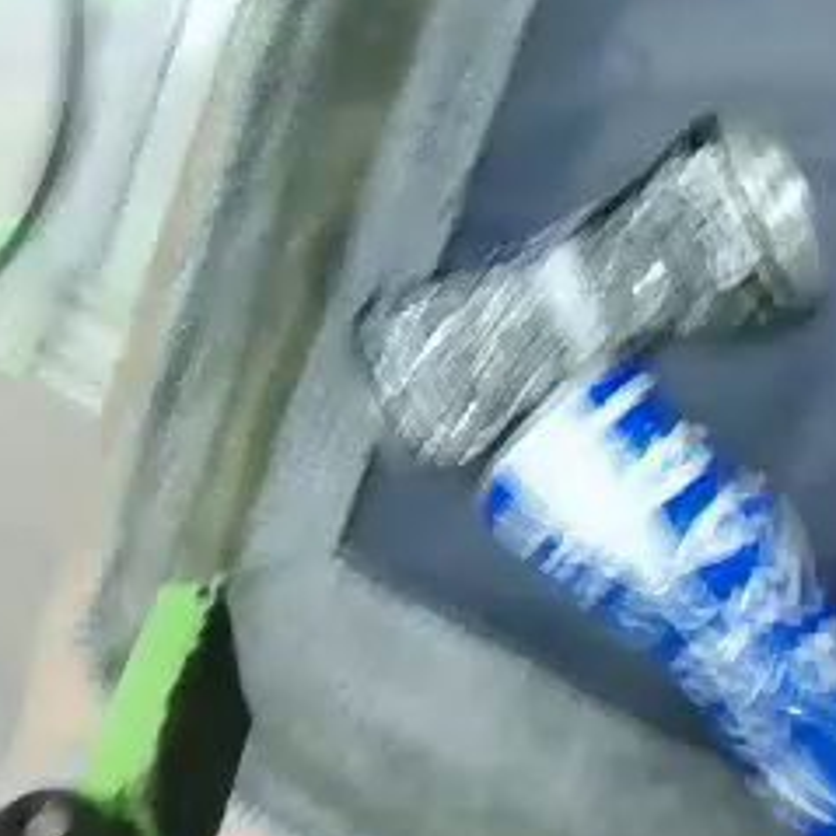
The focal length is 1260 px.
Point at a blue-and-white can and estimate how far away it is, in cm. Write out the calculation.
Position in the image: (613, 494)
Endpoints: (671, 670), (802, 539)
Apparent size = √((802 − 671)² + (670 − 539)²) = 185 px
Actual size ≈ 4.8 cm
Distance = focal length × actual size / apparent size = 1260 × 4.8 / 185 = 32.7 cm
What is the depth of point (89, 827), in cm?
9.8
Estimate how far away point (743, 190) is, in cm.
30.4
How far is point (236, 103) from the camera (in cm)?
28.8
